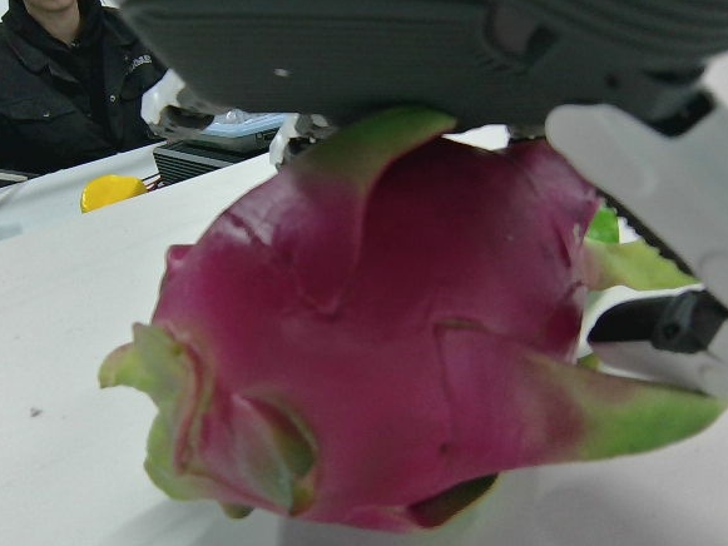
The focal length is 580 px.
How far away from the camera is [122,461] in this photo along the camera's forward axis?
214 millimetres

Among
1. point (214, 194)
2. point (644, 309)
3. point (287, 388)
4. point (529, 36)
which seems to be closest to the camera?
point (529, 36)

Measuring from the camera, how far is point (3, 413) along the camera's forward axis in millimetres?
254

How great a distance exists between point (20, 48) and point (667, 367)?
4.919 ft

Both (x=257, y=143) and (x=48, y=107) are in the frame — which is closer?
(x=257, y=143)

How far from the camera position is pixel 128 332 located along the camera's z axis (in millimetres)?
302

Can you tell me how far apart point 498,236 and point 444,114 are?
0.083ft

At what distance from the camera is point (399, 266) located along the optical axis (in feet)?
0.32

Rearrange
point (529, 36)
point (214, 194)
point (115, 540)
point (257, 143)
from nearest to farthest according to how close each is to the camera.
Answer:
point (529, 36) → point (115, 540) → point (214, 194) → point (257, 143)

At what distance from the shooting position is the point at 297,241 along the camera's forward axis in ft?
0.30

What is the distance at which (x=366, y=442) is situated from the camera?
0.10 meters

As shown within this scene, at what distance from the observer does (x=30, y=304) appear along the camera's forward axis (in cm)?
35.6

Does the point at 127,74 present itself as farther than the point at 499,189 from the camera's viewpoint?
Yes

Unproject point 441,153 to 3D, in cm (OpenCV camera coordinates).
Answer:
(1.4, -2.2, 10.6)

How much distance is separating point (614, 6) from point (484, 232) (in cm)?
4.7

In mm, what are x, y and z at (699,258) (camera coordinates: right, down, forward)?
(48, -2, 83)

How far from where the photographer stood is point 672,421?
106mm

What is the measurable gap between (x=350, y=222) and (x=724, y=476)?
0.475 feet

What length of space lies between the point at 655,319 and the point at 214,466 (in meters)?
0.09

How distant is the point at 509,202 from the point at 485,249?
0.01 metres

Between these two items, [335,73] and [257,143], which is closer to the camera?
[335,73]

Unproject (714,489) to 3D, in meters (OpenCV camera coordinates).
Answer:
(0.098, 0.061, 0.164)

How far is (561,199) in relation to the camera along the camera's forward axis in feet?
0.40
